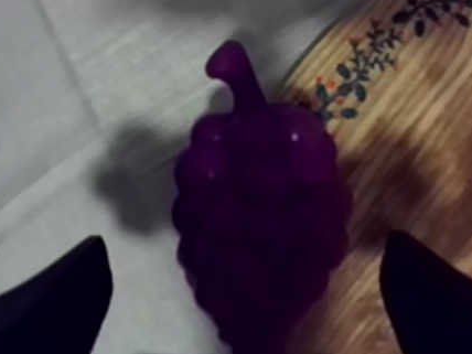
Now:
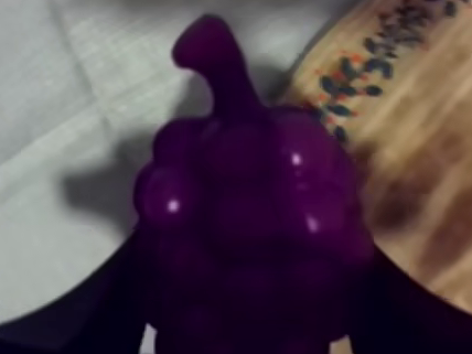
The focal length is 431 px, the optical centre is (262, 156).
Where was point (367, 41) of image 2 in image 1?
[340, 67]
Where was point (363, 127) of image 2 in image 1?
[342, 147]
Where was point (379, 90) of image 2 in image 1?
[355, 113]
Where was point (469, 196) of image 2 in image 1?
[451, 208]
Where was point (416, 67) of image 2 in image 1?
[389, 87]
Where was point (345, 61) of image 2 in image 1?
[320, 87]
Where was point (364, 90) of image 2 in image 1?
[340, 114]
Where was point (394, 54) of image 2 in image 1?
[367, 77]
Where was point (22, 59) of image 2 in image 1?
[37, 97]
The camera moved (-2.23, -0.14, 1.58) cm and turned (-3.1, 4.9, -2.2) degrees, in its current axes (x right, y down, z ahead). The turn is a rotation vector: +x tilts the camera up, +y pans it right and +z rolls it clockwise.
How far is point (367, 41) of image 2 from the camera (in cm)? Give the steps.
In image 1: (340, 67)
Lens distortion: too large to triangulate
Depth by eye ≈ 16.4 cm
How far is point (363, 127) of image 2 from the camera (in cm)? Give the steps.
In image 1: (342, 147)
Lens distortion: small
With the camera's turn undone = (342, 147) rotated by (3.1, -4.9, 2.2) degrees = (305, 126)
Parallax in x = 305 - 363 = -58 px
Pixels from centre = 305 - 262 = 43 px
Depth = (focal length · move right - pixels from centre · move ahead) / parallax = (431 · (-2.23) - 43 · 1.58) / (-58) = (-961.13 - 67.94) / (-58) = -1029.07 / (-58) = 17.7 cm
